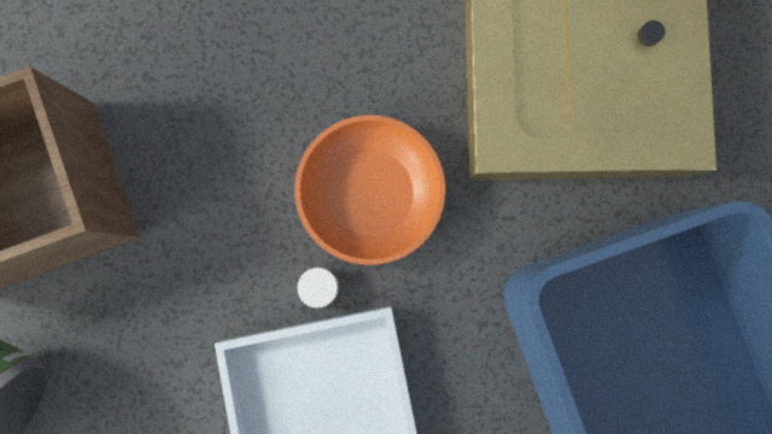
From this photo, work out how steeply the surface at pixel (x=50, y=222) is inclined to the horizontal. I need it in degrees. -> 0
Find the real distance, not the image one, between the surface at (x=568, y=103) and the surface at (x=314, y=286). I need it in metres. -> 0.196
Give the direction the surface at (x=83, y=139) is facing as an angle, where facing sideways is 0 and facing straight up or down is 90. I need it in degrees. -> 0
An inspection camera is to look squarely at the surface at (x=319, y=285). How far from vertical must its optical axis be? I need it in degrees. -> 0
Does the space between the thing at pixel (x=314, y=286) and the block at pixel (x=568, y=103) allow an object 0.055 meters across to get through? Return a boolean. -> True
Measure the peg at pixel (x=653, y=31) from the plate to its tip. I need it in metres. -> 0.007
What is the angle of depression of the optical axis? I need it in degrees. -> 85
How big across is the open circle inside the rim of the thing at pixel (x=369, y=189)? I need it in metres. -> 0.087
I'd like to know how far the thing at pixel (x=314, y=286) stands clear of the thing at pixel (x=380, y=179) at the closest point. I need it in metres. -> 0.011
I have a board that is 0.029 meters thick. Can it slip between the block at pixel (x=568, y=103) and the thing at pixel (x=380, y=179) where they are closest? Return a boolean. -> False
